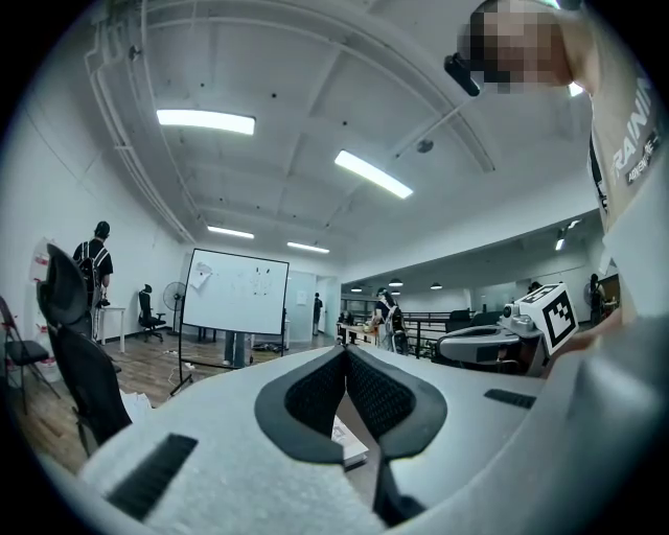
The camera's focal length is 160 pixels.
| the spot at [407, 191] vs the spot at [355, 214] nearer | the spot at [407, 191] |
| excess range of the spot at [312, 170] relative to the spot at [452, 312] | 0.5 metres |
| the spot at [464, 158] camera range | 2.0 metres |
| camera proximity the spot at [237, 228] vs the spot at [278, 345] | the spot at [278, 345] |
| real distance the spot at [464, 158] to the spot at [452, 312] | 2.7 metres |
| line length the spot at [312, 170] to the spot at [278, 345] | 4.1 metres |
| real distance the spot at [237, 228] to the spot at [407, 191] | 4.7 metres |
